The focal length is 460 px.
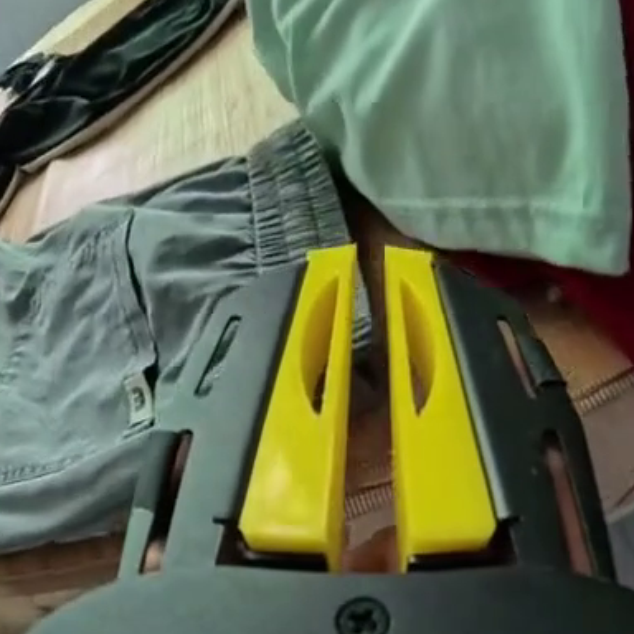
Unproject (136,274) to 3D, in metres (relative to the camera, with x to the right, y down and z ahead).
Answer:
(-0.142, -0.031, 0.347)

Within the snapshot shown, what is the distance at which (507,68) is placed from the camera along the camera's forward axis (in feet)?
0.543

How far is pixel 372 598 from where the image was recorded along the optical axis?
5.0cm

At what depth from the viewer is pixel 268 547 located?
0.064 metres

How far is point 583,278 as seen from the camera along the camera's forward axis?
0.615 feet

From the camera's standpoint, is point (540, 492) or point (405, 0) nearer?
point (540, 492)

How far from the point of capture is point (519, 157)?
0.180 meters

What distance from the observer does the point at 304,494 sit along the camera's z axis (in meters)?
0.068

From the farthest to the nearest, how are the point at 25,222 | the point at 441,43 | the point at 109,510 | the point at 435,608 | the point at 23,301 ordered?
the point at 25,222
the point at 23,301
the point at 109,510
the point at 441,43
the point at 435,608

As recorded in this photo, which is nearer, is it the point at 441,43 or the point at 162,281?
the point at 441,43

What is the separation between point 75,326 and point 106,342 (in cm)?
5.8

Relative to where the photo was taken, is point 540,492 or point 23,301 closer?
point 540,492

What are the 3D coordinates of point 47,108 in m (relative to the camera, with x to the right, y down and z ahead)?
(-0.464, -0.334, 0.657)

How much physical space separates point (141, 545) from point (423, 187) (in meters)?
0.207

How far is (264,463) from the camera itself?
73mm

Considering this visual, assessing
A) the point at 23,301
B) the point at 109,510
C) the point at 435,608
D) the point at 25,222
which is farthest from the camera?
the point at 25,222

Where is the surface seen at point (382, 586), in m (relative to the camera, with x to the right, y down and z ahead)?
(0.007, 0.033, 0.051)

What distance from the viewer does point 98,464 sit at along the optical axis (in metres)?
0.294

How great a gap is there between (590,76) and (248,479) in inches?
6.93

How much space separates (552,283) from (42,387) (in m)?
0.407

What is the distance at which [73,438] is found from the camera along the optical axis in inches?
12.84

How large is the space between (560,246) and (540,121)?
5.5 centimetres
